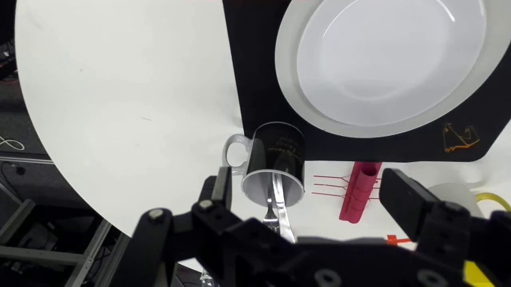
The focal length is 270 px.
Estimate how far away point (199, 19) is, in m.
0.328
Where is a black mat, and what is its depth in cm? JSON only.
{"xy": [256, 71], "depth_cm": 36.6}
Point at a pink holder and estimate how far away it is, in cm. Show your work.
Position in the image: (360, 191)
Opposite edges: (347, 186), (370, 194)
Size in the image = √((370 - 347)² + (194 - 186)²) = 24 px
Physical size ≈ 4.4 cm
Depth = focal length × physical size / size in the image = 270 × 4.4 / 24 = 49.5 cm
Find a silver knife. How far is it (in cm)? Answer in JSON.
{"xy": [282, 213], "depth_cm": 39.8}
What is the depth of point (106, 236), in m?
2.104
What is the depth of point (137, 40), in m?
0.357
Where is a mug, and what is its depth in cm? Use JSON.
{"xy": [280, 149], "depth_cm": 37.6}
